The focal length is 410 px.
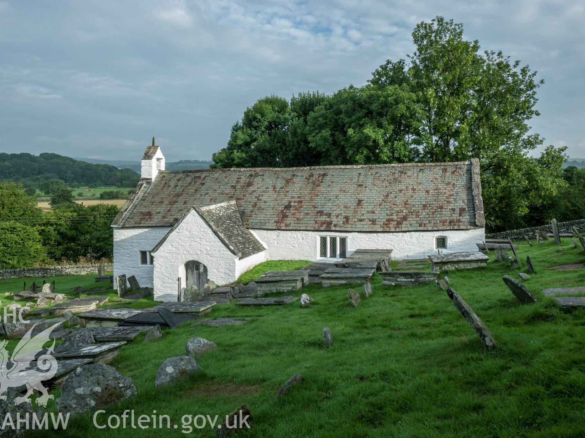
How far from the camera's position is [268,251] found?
2891 cm

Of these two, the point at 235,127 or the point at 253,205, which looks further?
the point at 235,127

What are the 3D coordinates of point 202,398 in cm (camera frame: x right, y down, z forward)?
(-174, 348, 789)

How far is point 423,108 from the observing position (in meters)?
36.9

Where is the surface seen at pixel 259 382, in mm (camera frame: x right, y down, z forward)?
(-691, 3435, 8540)

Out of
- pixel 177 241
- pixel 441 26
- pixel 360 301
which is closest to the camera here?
pixel 360 301

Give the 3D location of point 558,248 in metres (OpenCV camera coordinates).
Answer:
(12.87, 1.45, 19.53)

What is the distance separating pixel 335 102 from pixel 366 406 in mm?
37071

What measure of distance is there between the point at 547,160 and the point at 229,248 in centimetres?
3092

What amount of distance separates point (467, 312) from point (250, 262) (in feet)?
64.9

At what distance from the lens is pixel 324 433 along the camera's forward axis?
5956 millimetres

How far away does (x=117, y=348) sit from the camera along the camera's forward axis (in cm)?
1193

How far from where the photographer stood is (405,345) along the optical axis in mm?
9362

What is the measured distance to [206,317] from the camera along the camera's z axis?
53.7 feet

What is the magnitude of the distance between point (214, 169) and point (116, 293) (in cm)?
1267

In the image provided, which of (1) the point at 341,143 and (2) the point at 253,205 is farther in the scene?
(1) the point at 341,143

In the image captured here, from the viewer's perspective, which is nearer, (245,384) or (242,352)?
(245,384)

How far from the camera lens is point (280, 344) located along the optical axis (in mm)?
11153

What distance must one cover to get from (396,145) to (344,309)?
81.8 feet

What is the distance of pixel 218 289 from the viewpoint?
22188 millimetres

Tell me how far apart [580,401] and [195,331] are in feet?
37.3

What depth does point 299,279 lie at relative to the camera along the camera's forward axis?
1906 cm

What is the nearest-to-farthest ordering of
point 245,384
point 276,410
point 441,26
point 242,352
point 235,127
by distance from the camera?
point 276,410, point 245,384, point 242,352, point 441,26, point 235,127
